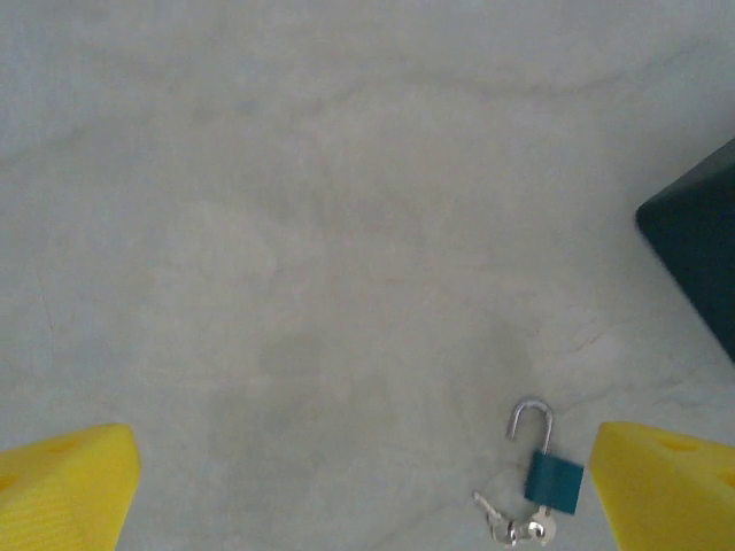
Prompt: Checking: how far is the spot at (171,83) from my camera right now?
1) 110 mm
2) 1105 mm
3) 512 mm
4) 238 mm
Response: 4) 238 mm

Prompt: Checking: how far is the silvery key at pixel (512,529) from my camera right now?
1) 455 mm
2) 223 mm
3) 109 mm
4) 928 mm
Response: 2) 223 mm

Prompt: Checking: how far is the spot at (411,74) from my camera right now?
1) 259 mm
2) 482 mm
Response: 1) 259 mm

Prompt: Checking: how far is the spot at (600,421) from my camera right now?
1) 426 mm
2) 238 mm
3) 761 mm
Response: 2) 238 mm

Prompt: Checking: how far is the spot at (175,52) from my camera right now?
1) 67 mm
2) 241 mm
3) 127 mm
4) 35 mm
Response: 2) 241 mm

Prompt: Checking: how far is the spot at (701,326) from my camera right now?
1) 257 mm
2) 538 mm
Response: 1) 257 mm

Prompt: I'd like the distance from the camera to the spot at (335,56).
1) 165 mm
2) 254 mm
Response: 2) 254 mm

